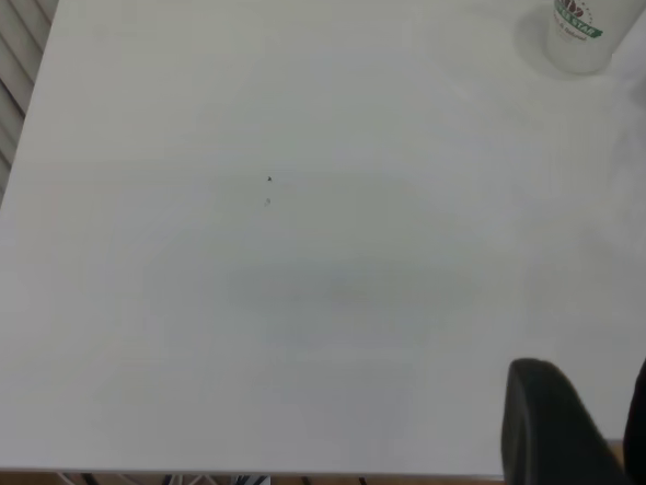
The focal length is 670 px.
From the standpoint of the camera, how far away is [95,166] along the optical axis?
574 millimetres

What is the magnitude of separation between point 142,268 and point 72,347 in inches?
3.02

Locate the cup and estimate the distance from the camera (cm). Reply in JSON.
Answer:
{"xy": [584, 27], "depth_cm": 55.2}

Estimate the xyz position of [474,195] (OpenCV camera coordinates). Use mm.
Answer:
(124, -39, 546)

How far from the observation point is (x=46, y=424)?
0.48 meters

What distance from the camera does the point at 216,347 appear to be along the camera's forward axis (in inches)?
19.52

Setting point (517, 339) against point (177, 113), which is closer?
point (517, 339)

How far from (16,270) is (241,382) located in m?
0.20

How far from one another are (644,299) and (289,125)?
0.32 meters

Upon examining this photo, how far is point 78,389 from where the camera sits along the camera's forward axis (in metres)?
0.49

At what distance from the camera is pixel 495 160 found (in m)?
0.56

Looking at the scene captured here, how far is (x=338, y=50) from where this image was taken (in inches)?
24.53

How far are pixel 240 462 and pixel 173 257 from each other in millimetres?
168

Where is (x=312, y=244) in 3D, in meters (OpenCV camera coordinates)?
(-0.008, 0.002, 0.532)

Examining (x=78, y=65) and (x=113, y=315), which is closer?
(x=113, y=315)

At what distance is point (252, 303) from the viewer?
51.1cm

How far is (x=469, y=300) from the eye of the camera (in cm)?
50.4

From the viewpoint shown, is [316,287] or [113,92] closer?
[316,287]
